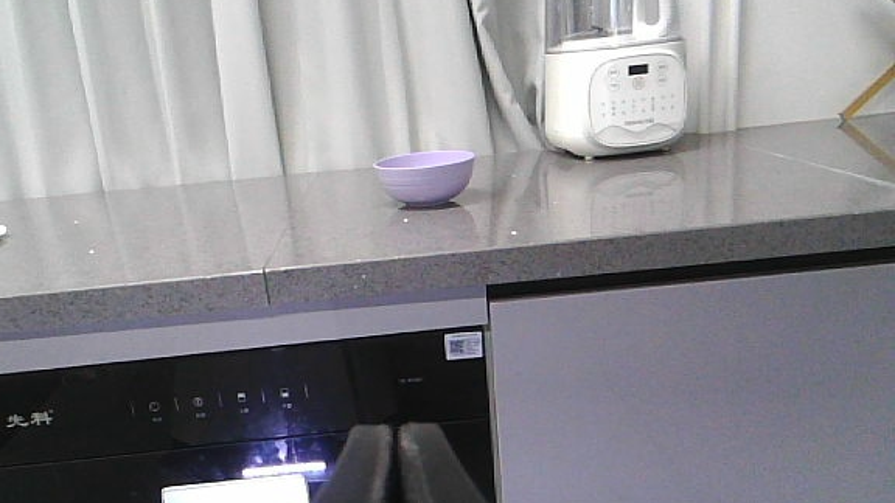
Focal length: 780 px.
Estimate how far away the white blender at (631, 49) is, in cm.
119.3
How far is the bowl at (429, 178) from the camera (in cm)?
98.6
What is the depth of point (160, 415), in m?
0.86
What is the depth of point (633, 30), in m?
1.21
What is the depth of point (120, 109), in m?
1.38
